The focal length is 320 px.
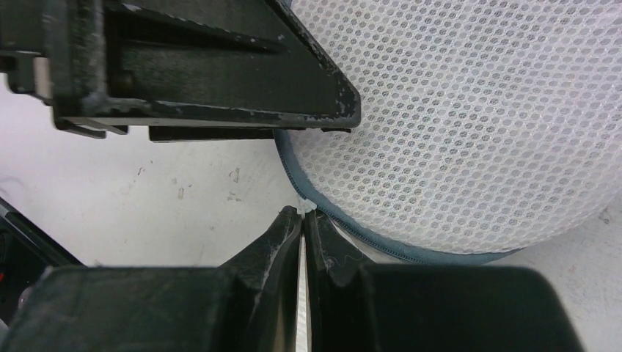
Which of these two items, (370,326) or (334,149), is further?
(334,149)

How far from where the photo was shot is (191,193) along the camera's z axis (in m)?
0.305

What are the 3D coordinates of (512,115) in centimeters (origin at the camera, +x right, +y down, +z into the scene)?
(8.7, -2.6, 13.4)

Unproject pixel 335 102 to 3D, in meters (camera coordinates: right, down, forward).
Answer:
(0.009, -0.025, 0.110)

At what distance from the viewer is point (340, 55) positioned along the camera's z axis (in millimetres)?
155

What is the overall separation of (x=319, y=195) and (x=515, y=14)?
0.386 ft

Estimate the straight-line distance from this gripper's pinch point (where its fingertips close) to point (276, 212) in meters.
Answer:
0.127

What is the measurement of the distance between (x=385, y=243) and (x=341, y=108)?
0.061 meters

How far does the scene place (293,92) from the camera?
103 mm

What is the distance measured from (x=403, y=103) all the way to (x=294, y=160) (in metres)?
0.055

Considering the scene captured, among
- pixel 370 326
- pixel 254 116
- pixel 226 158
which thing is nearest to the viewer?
pixel 370 326

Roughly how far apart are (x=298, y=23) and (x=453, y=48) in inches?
3.16

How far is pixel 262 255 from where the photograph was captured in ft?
0.287

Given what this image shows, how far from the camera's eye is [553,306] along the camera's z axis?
3.1cm

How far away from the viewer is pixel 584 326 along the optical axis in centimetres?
19.0

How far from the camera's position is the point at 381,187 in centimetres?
13.7

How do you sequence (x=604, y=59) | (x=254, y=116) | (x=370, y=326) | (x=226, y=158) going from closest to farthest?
(x=370, y=326), (x=254, y=116), (x=604, y=59), (x=226, y=158)

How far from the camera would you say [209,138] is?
0.553 feet

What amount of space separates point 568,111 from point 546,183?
31 millimetres

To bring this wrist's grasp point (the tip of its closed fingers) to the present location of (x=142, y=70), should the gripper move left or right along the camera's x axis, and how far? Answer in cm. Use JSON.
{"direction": "left", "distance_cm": 4.1}

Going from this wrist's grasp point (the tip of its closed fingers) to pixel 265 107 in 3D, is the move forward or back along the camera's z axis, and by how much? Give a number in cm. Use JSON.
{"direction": "back", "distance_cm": 5.0}

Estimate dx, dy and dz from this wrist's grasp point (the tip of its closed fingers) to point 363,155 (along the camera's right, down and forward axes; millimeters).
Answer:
(27, -27, -8)

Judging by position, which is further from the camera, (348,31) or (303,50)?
(348,31)

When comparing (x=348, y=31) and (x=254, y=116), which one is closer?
(x=254, y=116)

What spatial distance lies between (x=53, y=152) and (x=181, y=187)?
20.4 centimetres

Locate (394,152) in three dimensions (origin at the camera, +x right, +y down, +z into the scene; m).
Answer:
(0.038, -0.010, 0.141)

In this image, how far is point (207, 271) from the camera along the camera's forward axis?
0.123ft
